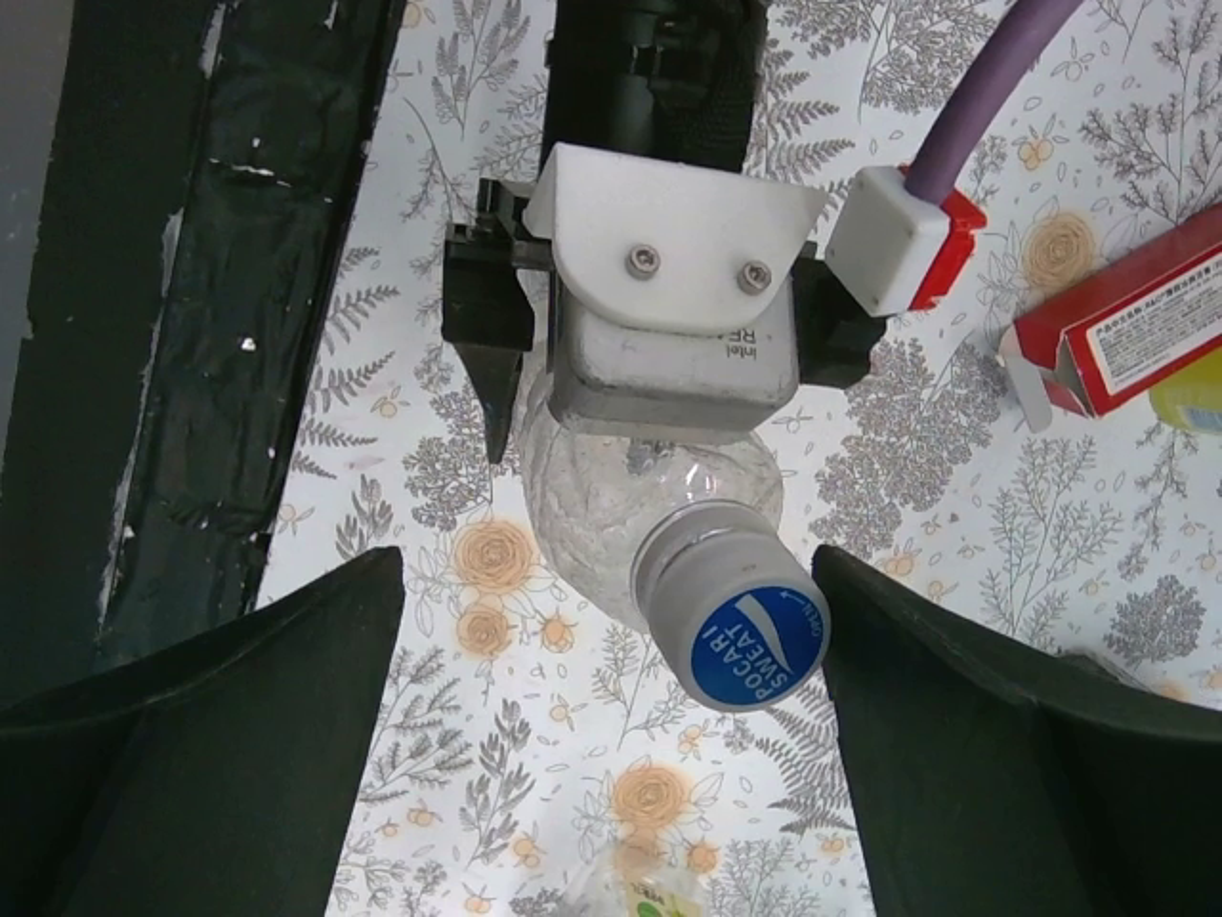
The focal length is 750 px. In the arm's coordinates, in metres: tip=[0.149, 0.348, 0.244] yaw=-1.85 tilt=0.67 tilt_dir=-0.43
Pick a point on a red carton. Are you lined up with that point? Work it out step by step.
Red carton: pixel (1138, 319)
Where the gripper would land if it went straight down: (598, 544)
Gap right in the image ≈ 0.270 m
Gap up in the image ≈ 0.044 m
Image right, in the arm's axes = (cos(yaw), sin(yaw)) = (cos(-1.85), sin(-1.85)) = (-0.276, -0.961)
Image up, in the arm's axes = (-sin(yaw), cos(yaw)) = (0.961, -0.276)
Move = gap right × image right + gap up × image up = 0.270 × (-0.276, -0.961) + 0.044 × (0.961, -0.276) = (-0.032, -0.272) m
New position = tip + move = (0.149, 0.348) + (-0.032, -0.272) = (0.117, 0.076) m
Length of the move = √((-0.032)² + (-0.272)²) = 0.274 m
Lined up (within 0.02 m)? 0.274 ≥ 0.02, so no
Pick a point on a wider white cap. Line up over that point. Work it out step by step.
Wider white cap: pixel (736, 612)
Where the gripper would land if it went straight down: (598, 544)
Gap right in the image ≈ 0.018 m
Gap up in the image ≈ 0.001 m
Image right, in the arm's axes = (cos(yaw), sin(yaw)) = (cos(-1.85), sin(-1.85)) = (-0.276, -0.961)
Image up, in the arm's axes = (-sin(yaw), cos(yaw)) = (0.961, -0.276)
Move = gap right × image right + gap up × image up = 0.018 × (-0.276, -0.961) + 0.001 × (0.961, -0.276) = (-0.004, -0.018) m
New position = tip + move = (0.149, 0.348) + (-0.004, -0.018) = (0.145, 0.330) m
Length of the move = √((-0.004)² + (-0.018)²) = 0.018 m
Lined up before moving (within 0.02 m)? 0.018 < 0.02, so yes
